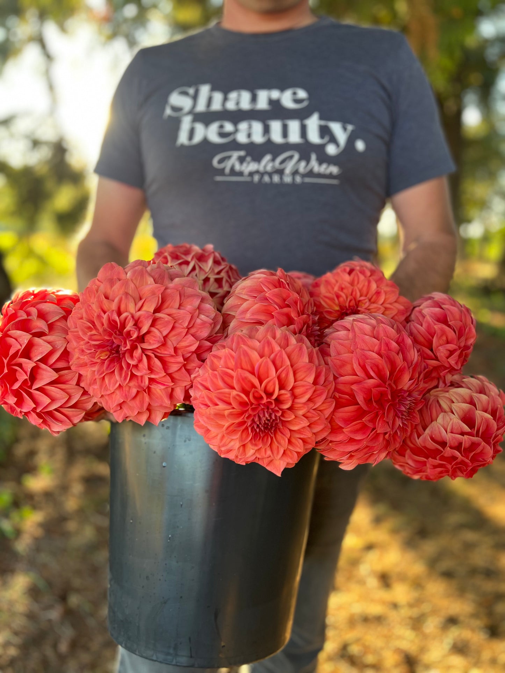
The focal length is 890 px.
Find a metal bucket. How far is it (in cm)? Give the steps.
Location: (201, 548)
Edge pixels: (171, 415), (229, 665)
Apparent size = √((229 − 171)² + (665 − 415)²) = 257 px
True size ≈ 32.3 cm
Distance = focal length × true size ÷ apparent size = 890 × 32.3 ÷ 257 = 111.9 cm
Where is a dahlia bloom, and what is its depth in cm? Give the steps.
Location: (141, 338)
Edge pixels: (120, 419), (159, 262)
Apparent size = √((159 − 120)² + (419 − 262)²) = 162 px
True size ≈ 18.5 cm
Distance = focal length × true size ÷ apparent size = 890 × 18.5 ÷ 162 = 101.6 cm
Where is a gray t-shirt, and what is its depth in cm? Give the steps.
Location: (275, 140)
Edge pixels: (103, 148), (442, 132)
Apparent size = √((442 − 103)² + (148 − 132)²) = 339 px
True size ≈ 56.2 cm
Distance = focal length × true size ÷ apparent size = 890 × 56.2 ÷ 339 = 147.5 cm
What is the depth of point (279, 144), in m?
1.453
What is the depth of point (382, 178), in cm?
148.4
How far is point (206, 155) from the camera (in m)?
1.457
